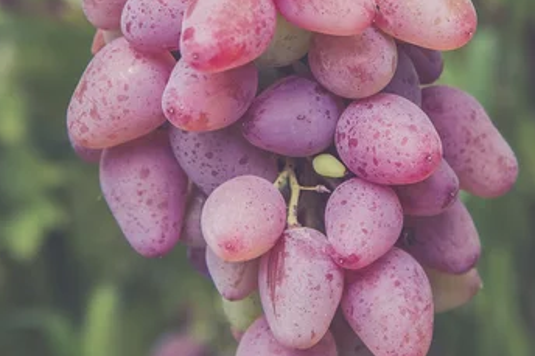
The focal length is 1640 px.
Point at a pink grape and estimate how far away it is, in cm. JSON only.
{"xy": [299, 288], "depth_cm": 39.7}
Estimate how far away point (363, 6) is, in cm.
39.1
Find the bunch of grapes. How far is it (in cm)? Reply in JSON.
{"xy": [296, 115], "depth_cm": 40.3}
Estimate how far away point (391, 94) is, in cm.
41.1
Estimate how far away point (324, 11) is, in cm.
38.9
